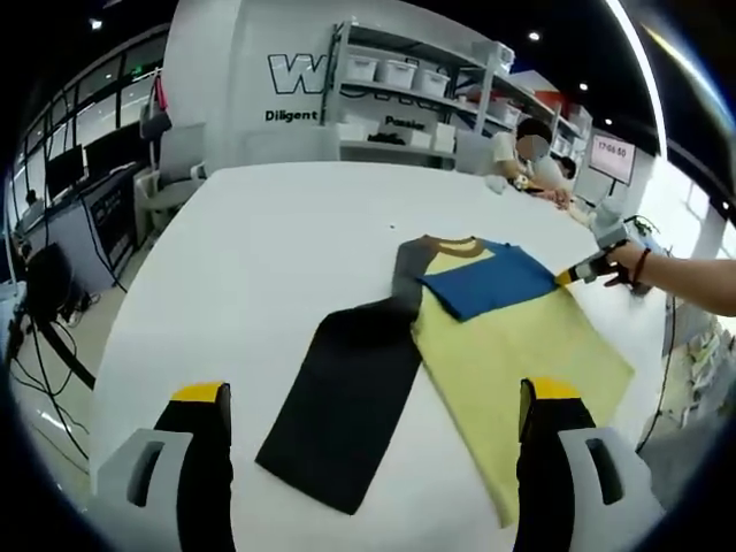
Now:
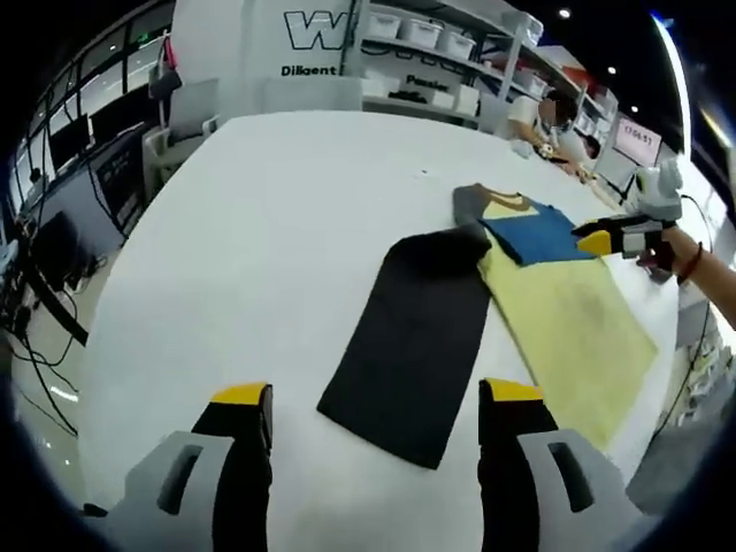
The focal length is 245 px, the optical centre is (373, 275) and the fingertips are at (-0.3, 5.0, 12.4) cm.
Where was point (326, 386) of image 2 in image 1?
[264, 440]
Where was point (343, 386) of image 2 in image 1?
[279, 441]
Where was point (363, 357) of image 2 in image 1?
[297, 416]
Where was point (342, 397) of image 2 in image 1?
[277, 451]
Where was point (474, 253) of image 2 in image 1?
[401, 322]
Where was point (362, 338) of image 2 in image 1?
[295, 400]
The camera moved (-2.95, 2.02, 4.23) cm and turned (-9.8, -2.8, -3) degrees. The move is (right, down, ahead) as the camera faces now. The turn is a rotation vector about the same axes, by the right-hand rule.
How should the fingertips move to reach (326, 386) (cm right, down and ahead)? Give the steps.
Match in image 1: (264, 440)
Lens distortion: too large to triangulate
Estimated depth: about 14.9 cm
Right of the camera: about -3.1 cm
Down from the camera: about 7.4 cm
Offset = (right, down, depth) - fingertips = (-3.1, 7.4, 14.9) - (-0.3, 5.0, 12.4) = (-2.8, 2.4, 2.5) cm
If I closed now, would that point be between the fingertips? no
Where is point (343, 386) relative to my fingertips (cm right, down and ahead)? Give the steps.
Match in image 1: (279, 441)
Lens distortion: too large to triangulate
Estimated depth: about 15.0 cm
Right of the camera: about -2.0 cm
Down from the camera: about 7.4 cm
Offset = (right, down, depth) - fingertips = (-2.0, 7.4, 15.0) - (-0.3, 5.0, 12.4) = (-1.7, 2.4, 2.6) cm
If I closed now, would that point be between the fingertips? no
